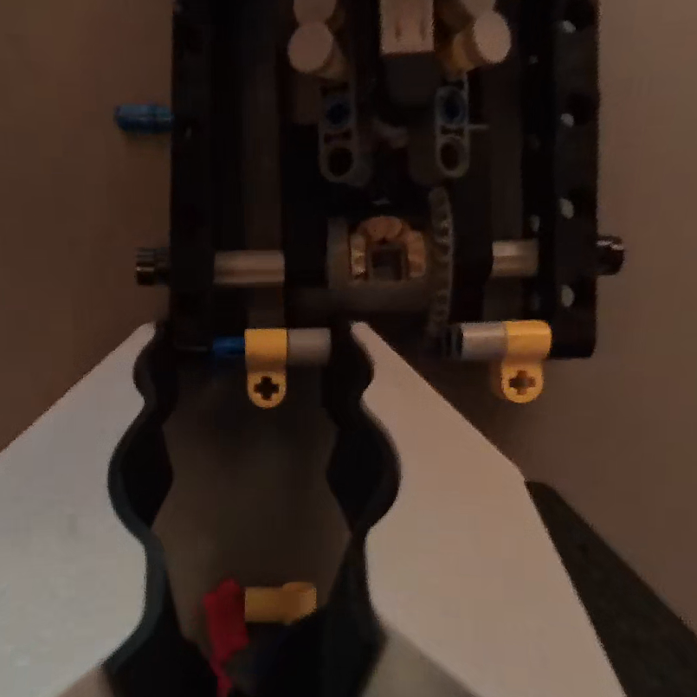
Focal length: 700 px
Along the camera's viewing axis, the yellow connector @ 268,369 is 13.3 centimeters out.
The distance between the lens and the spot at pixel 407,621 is 7.3 centimeters.
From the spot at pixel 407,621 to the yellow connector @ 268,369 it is 6.9 centimeters.
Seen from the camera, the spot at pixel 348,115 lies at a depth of 12.9 centimeters.
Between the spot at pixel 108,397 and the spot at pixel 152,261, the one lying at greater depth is the spot at pixel 152,261.
